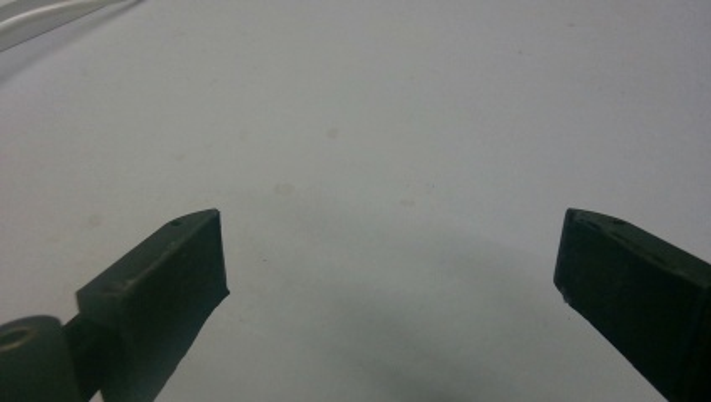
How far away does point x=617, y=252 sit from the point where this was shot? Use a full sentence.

Seen from the camera, point x=617, y=252 lies at a depth of 7.5 cm.

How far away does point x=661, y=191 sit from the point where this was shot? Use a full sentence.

Seen from the camera, point x=661, y=191 lies at a depth of 16.2 cm.

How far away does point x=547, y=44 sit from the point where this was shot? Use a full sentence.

Seen from the camera, point x=547, y=44 lies at a depth of 23.6 cm.

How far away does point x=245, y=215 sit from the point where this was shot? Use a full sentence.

Seen from the camera, point x=245, y=215 lies at a depth of 16.1 cm.

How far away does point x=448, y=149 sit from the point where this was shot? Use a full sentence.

Seen from the camera, point x=448, y=149 lies at a depth of 18.1 cm.

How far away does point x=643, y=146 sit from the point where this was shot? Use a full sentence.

Seen from the camera, point x=643, y=146 lies at a depth of 17.8 cm.

